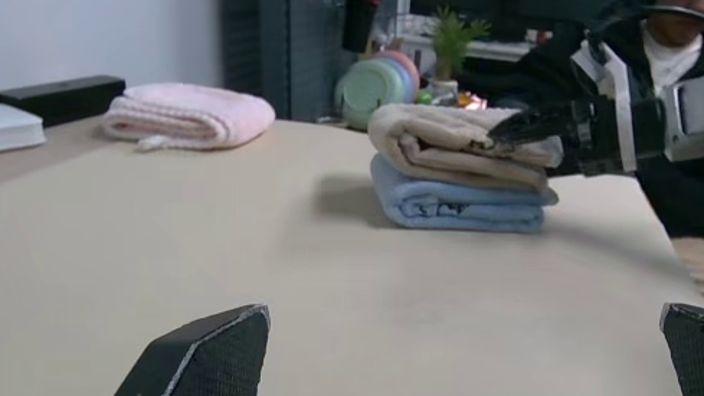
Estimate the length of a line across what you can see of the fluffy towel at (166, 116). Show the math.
Physical size ≈ 19.1 cm
Edge pixels: (104, 116), (274, 116)
Size in pixels = 274 - 104 = 170 px
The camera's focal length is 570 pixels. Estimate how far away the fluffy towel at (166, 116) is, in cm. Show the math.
Depth = focal length · physical size / size in pixels = 570 · 19.1 / 170 = 64.0 cm
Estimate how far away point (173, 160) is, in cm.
59.1
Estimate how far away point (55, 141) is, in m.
0.614
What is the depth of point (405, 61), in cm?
142.8
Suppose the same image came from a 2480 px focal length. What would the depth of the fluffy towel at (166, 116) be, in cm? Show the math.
Depth = focal length · physical size / size in pixels = 2480 · 19.1 / 170 = 278.6 cm
